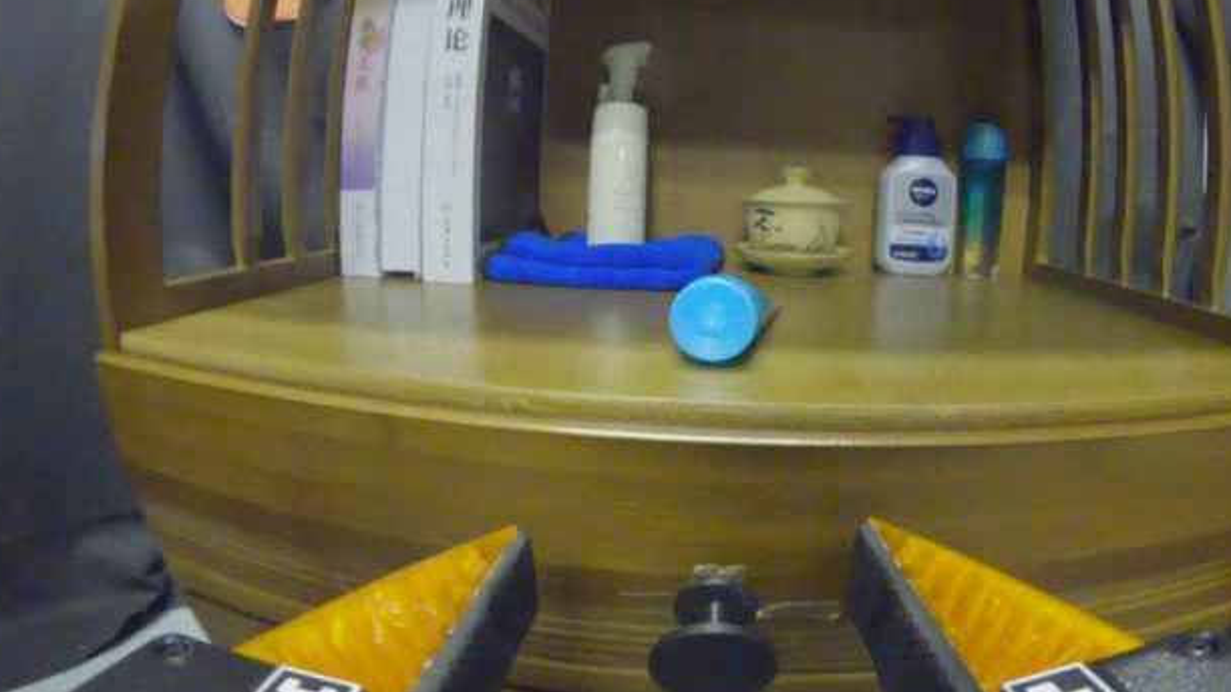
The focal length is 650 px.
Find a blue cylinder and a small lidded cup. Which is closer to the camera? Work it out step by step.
Blue cylinder: at (719, 320), depth ≈ 22.3 cm
Small lidded cup: at (795, 218), depth ≈ 44.3 cm
Compare the depths: 22.3 < 44.3
Closer: blue cylinder
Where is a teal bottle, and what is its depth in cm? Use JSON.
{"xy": [982, 194], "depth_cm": 49.1}
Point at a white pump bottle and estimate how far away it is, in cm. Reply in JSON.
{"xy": [616, 155], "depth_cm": 47.1}
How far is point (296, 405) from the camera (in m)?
0.183
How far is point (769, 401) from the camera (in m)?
0.191
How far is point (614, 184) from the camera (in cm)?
47.2
